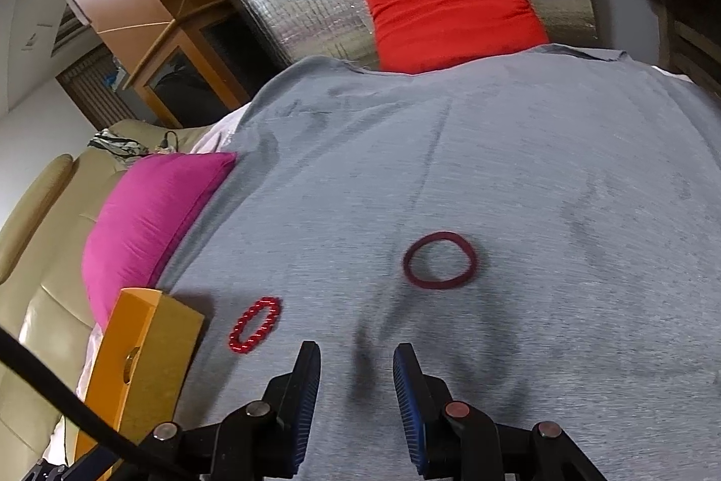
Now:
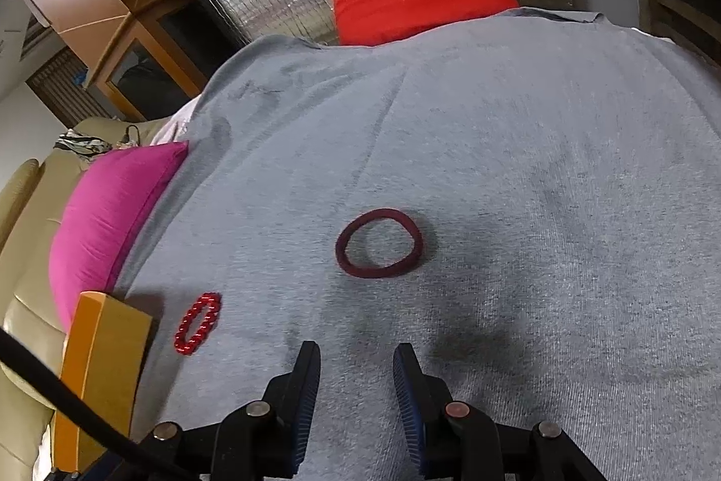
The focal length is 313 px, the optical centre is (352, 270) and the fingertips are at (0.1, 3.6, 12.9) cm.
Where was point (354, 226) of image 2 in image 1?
[417, 245]
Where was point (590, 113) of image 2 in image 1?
[613, 152]
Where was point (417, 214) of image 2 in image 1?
[471, 237]
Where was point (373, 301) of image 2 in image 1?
[434, 308]
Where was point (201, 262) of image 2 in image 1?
[255, 268]
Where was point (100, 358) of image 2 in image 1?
[150, 353]
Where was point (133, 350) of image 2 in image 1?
[184, 346]
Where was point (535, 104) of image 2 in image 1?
[566, 144]
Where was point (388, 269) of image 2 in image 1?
[448, 282]
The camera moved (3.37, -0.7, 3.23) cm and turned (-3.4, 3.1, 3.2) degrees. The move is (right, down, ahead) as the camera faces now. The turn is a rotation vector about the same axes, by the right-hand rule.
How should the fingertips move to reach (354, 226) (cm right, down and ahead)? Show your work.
Match in image 1: (417, 245)
Lens distortion: small
Corrected for the turn = (417, 245) rotated by (3.4, -3.1, -3.2) degrees = (398, 223)
Disparity in x = 398 - 354 = 44 px
Pixels from centre = 398 - 352 = 46 px
Depth = (focal length × move right - pixels from centre × move ahead) / disparity = (313 × 3.37 - 46 × 3.23) / 44 = (1054.81 - 148.58) / 44 = 906.23 / 44 = 20.6 cm
Right of the camera = (x - centre x) × depth / focal length = (354 - 352) × 20.6 / 313 = 0.1 cm
Down from the camera = (y - centre y) × depth / focal length = (226 - 270) × 20.6 / 313 = -2.9 cm
Offset = (right, down, depth) - fingertips = (0.1, -2.9, 20.6) - (0.1, 3.6, 12.9) = (0.0, -6.5, 7.7) cm
Between the fingers? no
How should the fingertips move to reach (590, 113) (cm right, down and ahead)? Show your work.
Match in image 1: (613, 152)
Lens distortion: too large to triangulate
Estimated depth ≈ 16.8 cm
Right of the camera ≈ 18.7 cm
Down from the camera ≈ -12.3 cm
Offset = (right, down, depth) - fingertips = (18.7, -12.3, 16.8) - (0.1, 3.6, 12.9) = (18.6, -15.9, 3.9) cm
Between the fingers? no
